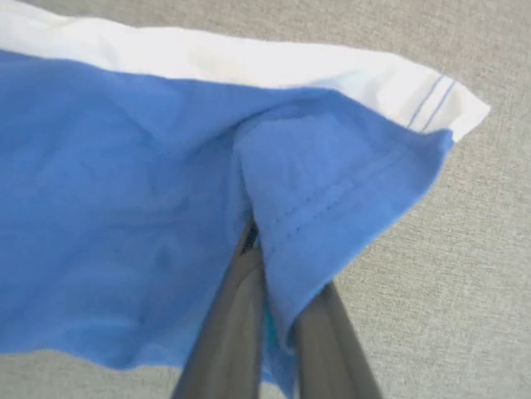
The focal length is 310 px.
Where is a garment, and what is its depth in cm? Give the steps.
Location: (52, 205)
Edges: (122, 369), (178, 28)
Span in the image = sqrt((178 - 122)^2 + (369 - 28)^2) = 346 px
Real span: about 15.9 cm
Distance = focal length * real span / span in the image = 310 * 15.9 / 346 = 14.2 cm
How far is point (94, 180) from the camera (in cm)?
13.5
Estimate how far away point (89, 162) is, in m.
0.13
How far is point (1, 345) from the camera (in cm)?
13.7
